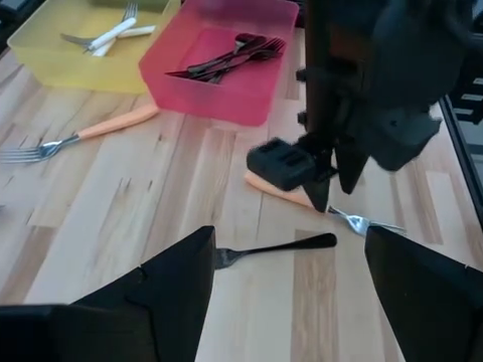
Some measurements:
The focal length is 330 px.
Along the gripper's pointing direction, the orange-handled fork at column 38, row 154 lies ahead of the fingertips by 0.306 m.
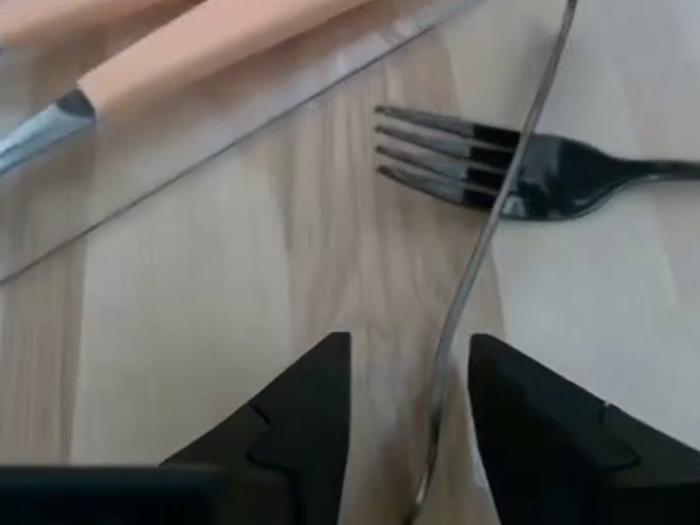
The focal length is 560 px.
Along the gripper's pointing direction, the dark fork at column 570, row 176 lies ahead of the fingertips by 0.035 m.
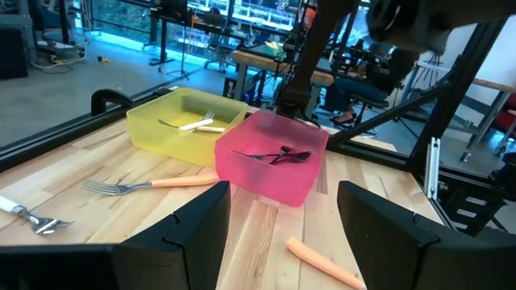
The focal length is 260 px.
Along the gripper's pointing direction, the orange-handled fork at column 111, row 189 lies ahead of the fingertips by 0.246 m.
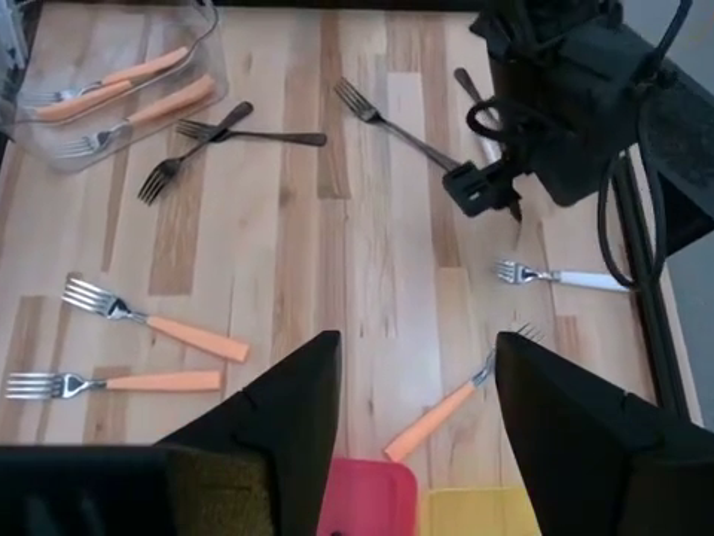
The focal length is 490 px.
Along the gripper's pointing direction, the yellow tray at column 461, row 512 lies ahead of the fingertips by 0.248 m.
